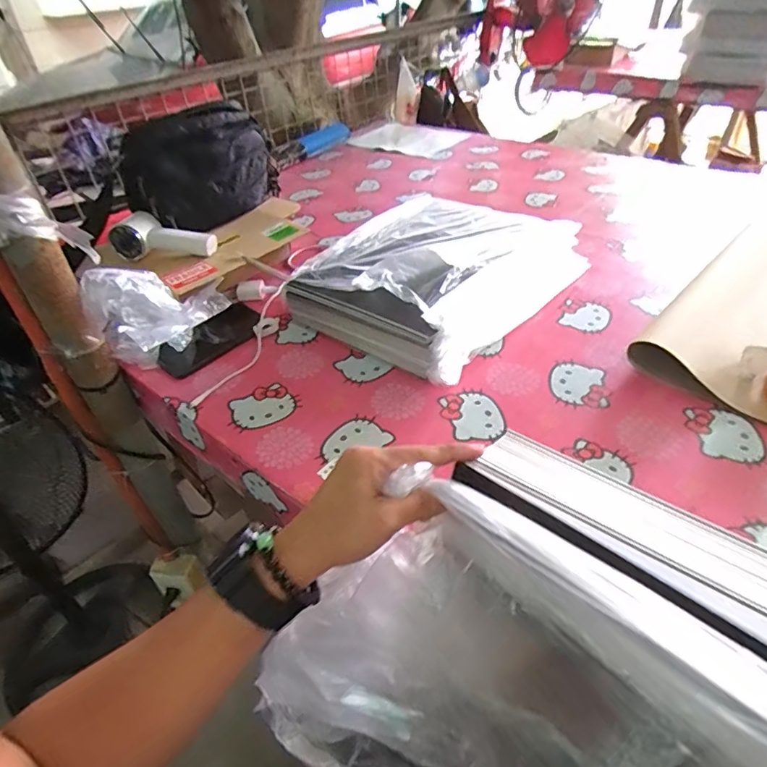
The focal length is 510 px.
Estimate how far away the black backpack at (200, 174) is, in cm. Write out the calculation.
Edges: (124, 190), (272, 149)
Actual span ~ 27.3 cm
Span in the image = sqrt((272 - 124)**2 + (190 - 149)**2) = 154 px
Distance = focal length * actual span / span in the image = 510 * 27.3 / 154 = 90.4 cm
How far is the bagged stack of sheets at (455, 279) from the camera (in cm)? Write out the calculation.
Edges: (285, 289), (587, 262)
Actual span ~ 47.2 cm
Span in the image = sqrt((587 - 285)**2 + (289 - 262)**2) = 303 px
Distance = focal length * actual span / span in the image = 510 * 47.2 / 303 = 79.4 cm
